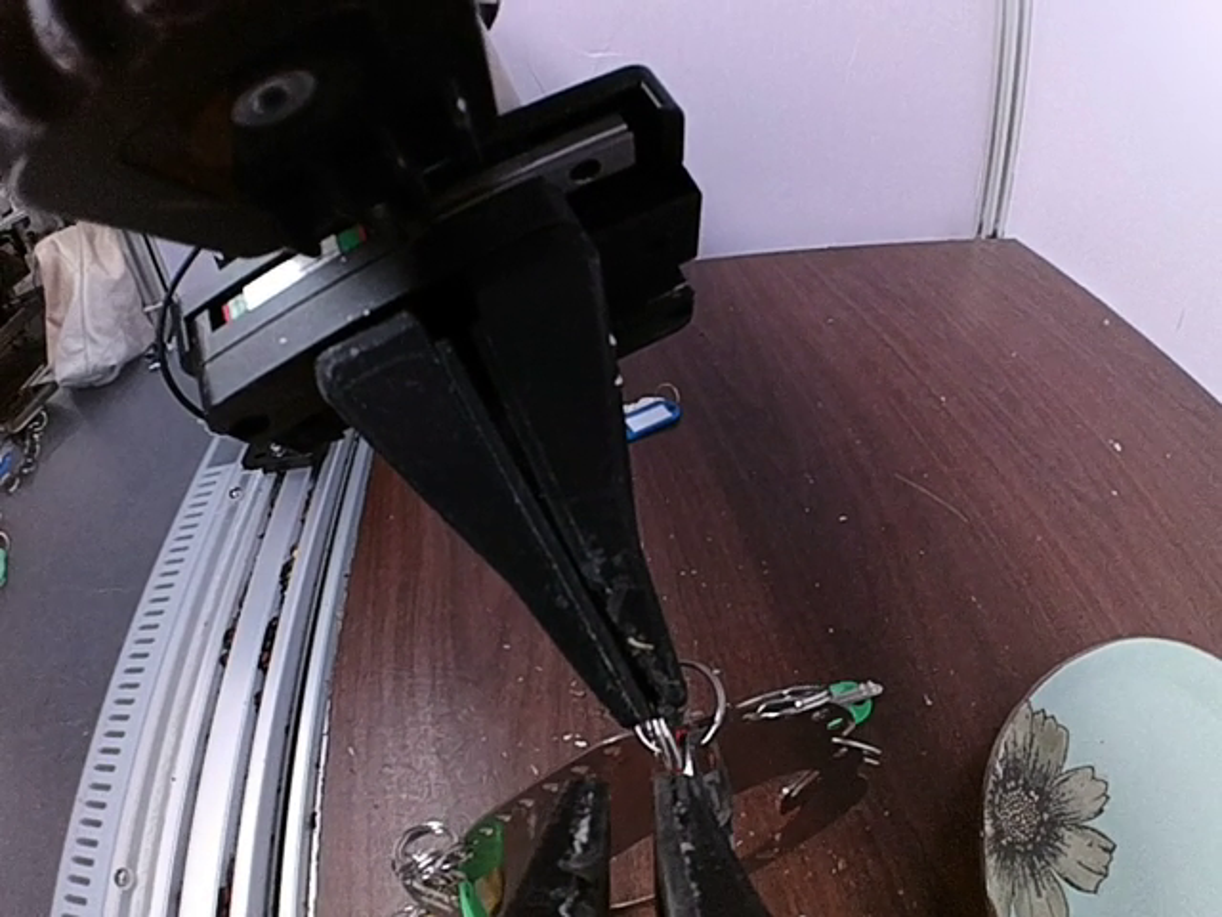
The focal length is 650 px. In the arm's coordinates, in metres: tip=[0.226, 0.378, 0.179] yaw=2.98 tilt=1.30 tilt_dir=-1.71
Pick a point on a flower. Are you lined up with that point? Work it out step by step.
Flower: pixel (1041, 845)
Where the gripper would land if lowered vertically: below the image
Gap right in the image ≈ 0.158 m
Gap up in the image ≈ 0.012 m
Image right, in the arm's axes = (cos(yaw), sin(yaw)) = (cos(2.98), sin(2.98)) = (-0.987, 0.161)
Image up, in the arm's axes = (-sin(yaw), cos(yaw)) = (-0.161, -0.987)
Move = gap right × image right + gap up × image up = 0.158 × (-0.987, 0.161) + 0.012 × (-0.161, -0.987) = (-0.158, 0.014) m
Target = tip + move = (0.226, 0.378) + (-0.158, 0.014) = (0.068, 0.392) m
Length of the move = √((-0.158)² + 0.014²) = 0.159 m
Lined up (within 0.02 m)? 0.159 ≥ 0.02, so no
